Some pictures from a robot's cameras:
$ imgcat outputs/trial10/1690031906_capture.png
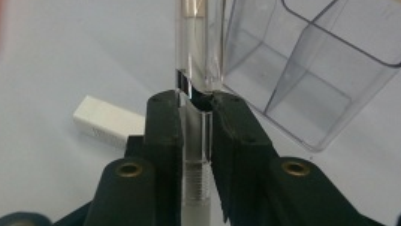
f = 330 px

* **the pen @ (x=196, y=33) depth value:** 8.6cm
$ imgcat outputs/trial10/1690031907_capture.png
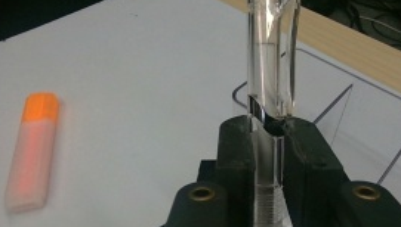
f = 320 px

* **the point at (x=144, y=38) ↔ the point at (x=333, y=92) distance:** 26.4cm
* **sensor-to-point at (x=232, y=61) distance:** 35.5cm
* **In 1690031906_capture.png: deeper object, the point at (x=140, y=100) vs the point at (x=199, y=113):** The point at (x=140, y=100)
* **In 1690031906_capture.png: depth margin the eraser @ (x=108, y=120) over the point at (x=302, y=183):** 12.4cm
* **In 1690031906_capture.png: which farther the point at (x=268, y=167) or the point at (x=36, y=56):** The point at (x=36, y=56)
